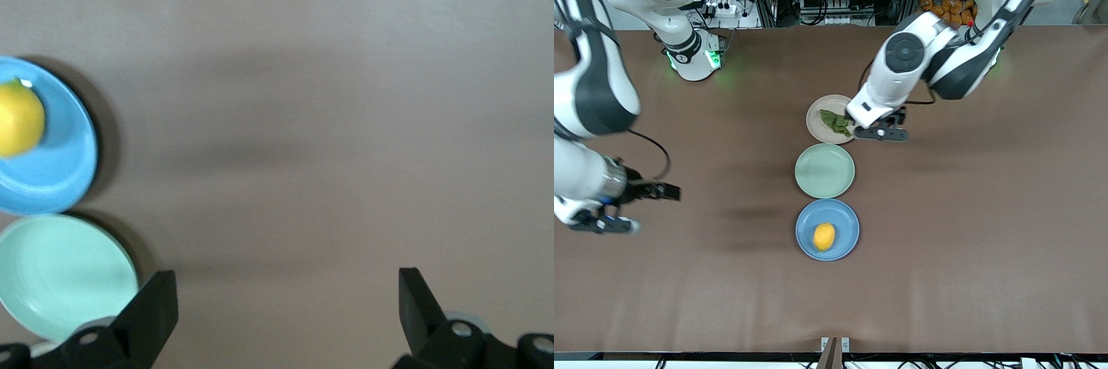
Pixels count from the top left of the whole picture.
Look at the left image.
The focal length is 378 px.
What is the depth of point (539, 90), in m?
0.409
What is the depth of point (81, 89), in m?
0.441
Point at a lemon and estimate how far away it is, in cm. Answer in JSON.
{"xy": [17, 117], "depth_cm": 39.8}
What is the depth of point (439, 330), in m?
0.107
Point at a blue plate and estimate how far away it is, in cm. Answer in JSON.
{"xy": [60, 166], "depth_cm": 45.3}
